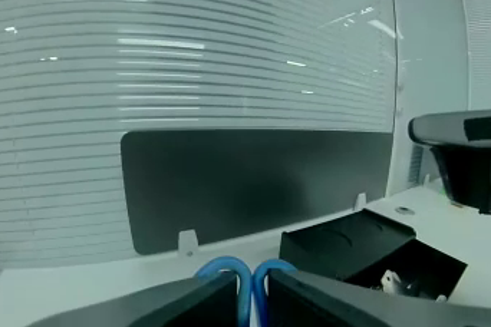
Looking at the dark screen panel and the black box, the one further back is the dark screen panel.
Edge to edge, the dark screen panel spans 0.236 meters.
